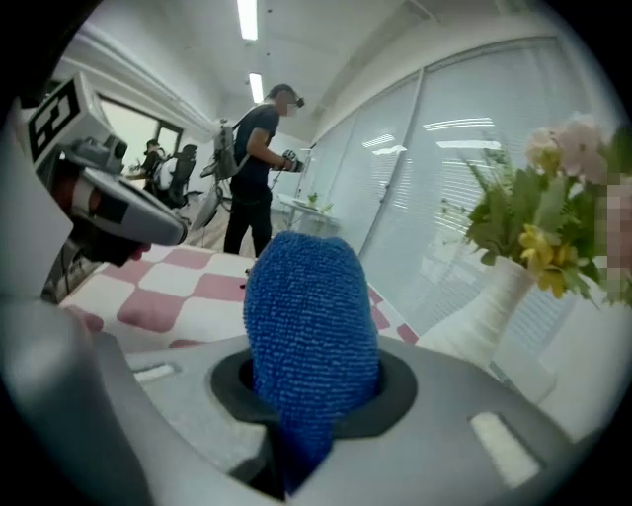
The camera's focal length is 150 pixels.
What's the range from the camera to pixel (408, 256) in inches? 28.8
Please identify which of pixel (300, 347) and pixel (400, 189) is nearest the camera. pixel (300, 347)
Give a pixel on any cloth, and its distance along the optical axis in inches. (308, 317), 2.2 in
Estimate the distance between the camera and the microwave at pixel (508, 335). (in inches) no microwave visible
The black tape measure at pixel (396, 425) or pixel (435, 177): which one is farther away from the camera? no black tape measure in this image
